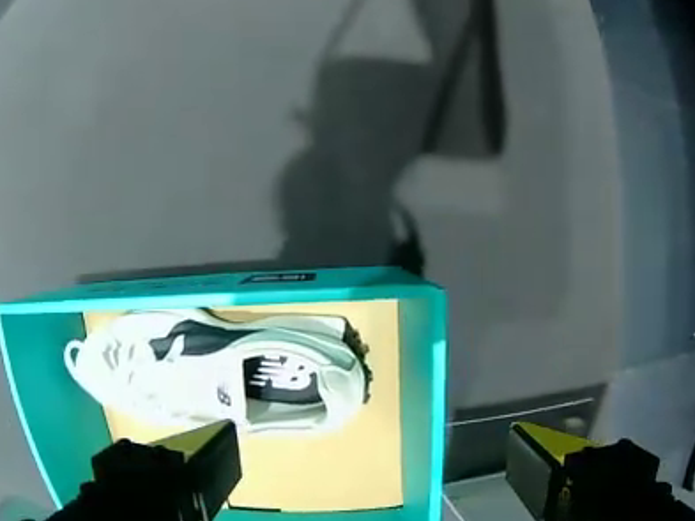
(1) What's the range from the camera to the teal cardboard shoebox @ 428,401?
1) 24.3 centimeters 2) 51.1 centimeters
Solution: 1) 24.3 centimeters
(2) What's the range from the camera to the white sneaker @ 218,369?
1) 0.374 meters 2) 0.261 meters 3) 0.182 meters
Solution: 2) 0.261 meters
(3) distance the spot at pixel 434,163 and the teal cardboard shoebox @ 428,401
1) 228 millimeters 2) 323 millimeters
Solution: 1) 228 millimeters
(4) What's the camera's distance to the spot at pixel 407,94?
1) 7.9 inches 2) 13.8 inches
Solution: 2) 13.8 inches
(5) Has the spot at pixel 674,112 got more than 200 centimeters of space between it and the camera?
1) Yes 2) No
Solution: 2) No
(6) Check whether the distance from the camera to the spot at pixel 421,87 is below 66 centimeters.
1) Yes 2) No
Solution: 1) Yes
